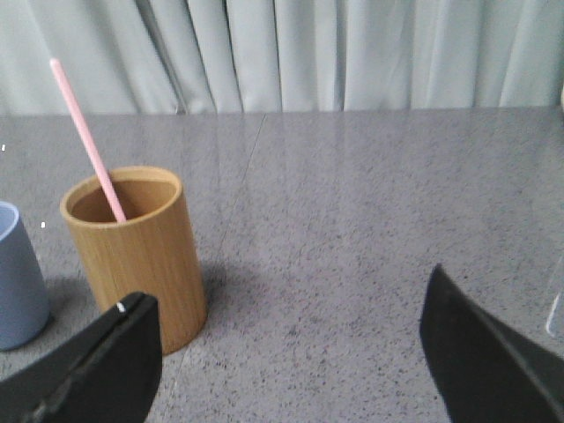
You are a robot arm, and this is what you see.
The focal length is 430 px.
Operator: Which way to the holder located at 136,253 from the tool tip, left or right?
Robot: left
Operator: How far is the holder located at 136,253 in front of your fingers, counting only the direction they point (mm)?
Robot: about 158 mm
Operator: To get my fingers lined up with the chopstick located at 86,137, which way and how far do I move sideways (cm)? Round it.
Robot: left by 15 cm
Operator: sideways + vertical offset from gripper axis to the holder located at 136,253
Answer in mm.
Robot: left by 98 mm, then down by 62 mm
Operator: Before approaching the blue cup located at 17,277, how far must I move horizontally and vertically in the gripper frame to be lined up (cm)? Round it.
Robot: left by 20 cm, then down by 10 cm
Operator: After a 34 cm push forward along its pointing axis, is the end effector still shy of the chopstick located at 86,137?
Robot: no
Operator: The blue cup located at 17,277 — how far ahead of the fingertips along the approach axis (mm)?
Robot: about 192 mm
